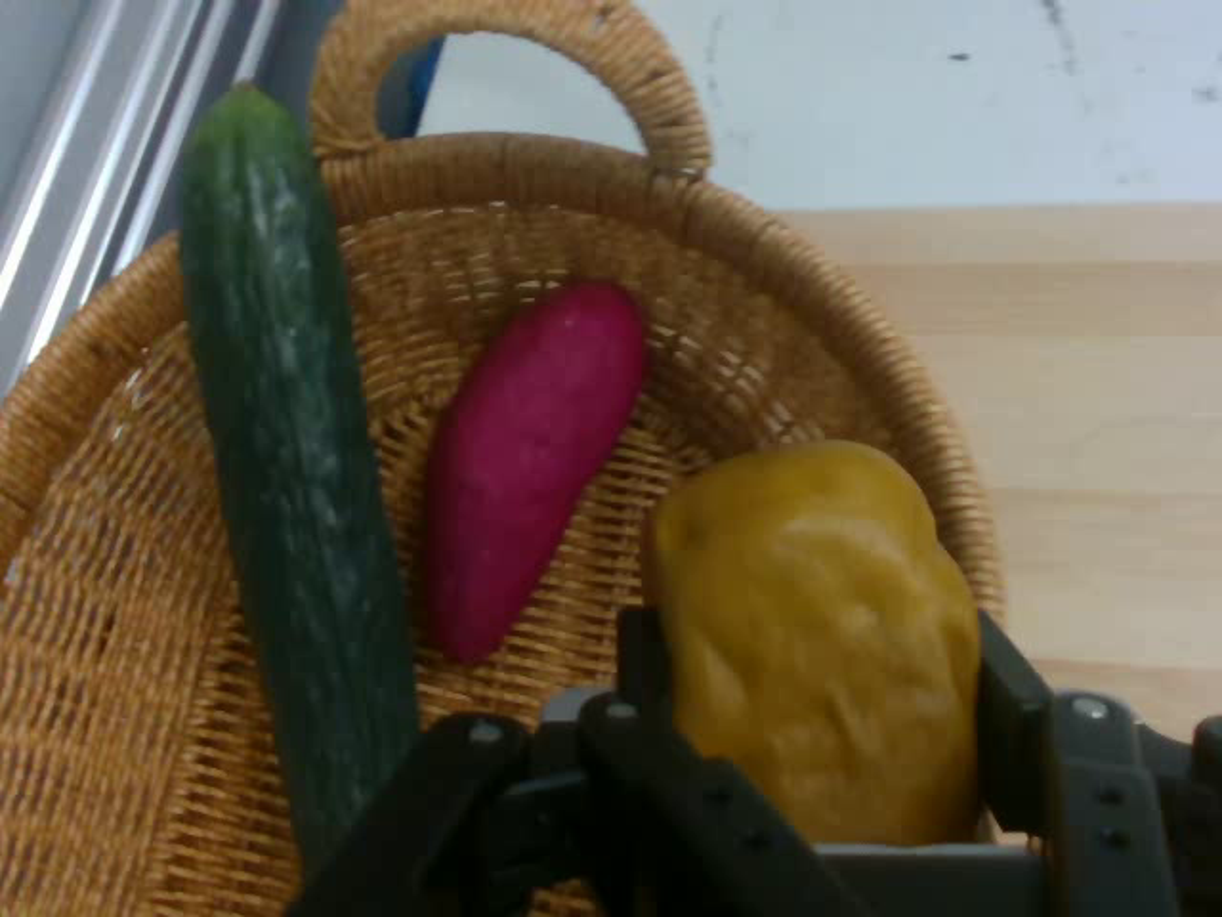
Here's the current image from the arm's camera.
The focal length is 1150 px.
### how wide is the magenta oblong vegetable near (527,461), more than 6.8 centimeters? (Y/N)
N

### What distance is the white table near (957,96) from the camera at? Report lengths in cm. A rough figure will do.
About 38 centimeters from the camera.

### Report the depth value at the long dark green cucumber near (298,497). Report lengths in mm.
Around 276 millimeters.

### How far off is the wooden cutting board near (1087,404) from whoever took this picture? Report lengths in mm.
335 millimeters or so.

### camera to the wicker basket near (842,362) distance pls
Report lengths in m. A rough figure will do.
Looks like 0.28 meters.

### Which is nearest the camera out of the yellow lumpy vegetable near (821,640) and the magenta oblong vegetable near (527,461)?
The yellow lumpy vegetable, it seems.

